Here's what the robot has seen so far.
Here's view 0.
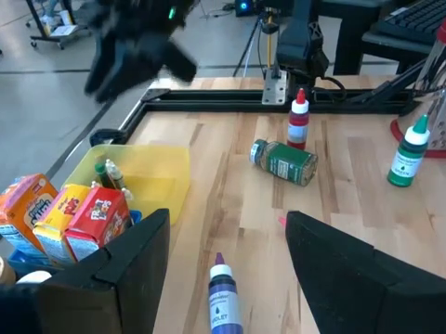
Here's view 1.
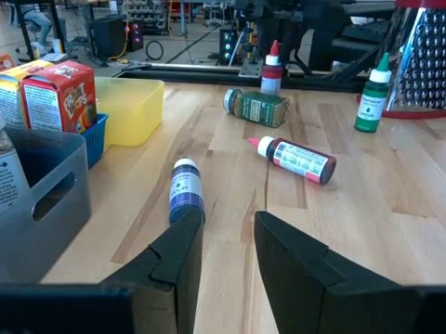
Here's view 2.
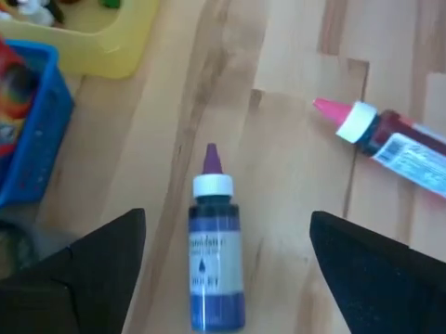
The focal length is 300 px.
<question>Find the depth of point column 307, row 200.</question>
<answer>225 mm, roughly.</answer>
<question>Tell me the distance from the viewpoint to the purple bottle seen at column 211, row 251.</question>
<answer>183 mm or so.</answer>
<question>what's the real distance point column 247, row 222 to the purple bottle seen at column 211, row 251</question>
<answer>Just about 46 mm.</answer>
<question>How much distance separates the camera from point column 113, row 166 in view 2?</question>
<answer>Estimated at 233 mm.</answer>
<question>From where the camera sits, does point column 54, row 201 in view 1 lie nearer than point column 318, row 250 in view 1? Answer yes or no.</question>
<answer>no</answer>
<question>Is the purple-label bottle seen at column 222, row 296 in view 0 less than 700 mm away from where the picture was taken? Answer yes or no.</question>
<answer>yes</answer>
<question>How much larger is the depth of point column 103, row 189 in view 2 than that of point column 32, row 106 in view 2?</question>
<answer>43 mm farther.</answer>
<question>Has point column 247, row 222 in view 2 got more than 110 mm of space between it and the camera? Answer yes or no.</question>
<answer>yes</answer>
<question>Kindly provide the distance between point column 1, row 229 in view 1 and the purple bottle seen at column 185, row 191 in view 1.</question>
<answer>Straight line: 153 mm.</answer>
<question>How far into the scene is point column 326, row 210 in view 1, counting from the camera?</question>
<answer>The camera is 310 mm from point column 326, row 210 in view 1.</answer>
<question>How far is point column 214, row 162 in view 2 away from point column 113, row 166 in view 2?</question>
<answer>Roughly 83 mm.</answer>
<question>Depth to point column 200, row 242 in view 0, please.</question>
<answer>Point column 200, row 242 in view 0 sits about 472 mm away.</answer>
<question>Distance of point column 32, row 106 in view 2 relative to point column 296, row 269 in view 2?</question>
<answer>207 mm or so.</answer>
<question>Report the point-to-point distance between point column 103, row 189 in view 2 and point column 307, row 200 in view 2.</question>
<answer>Estimated: 155 mm.</answer>
